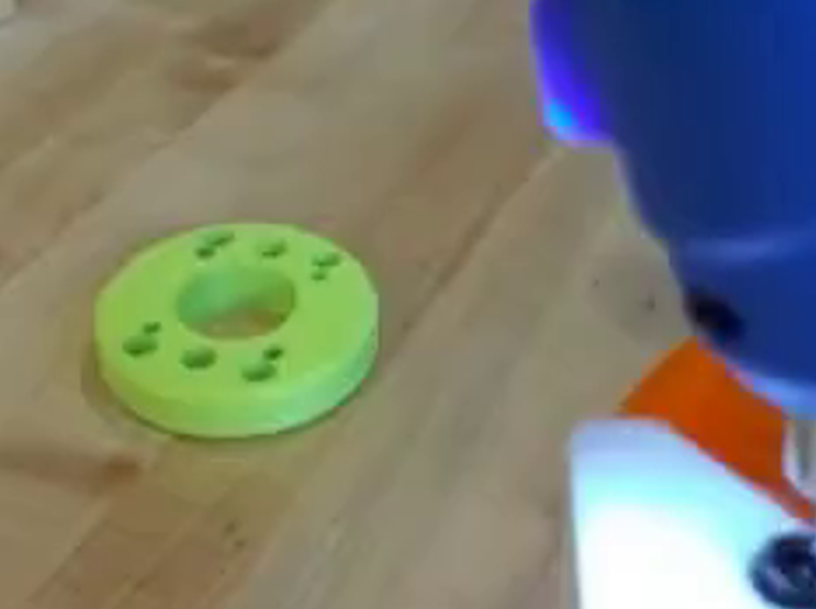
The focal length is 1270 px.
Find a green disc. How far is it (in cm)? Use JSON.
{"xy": [236, 316], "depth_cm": 41.9}
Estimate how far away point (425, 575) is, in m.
0.348
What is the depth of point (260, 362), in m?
0.383
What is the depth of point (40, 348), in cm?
41.0
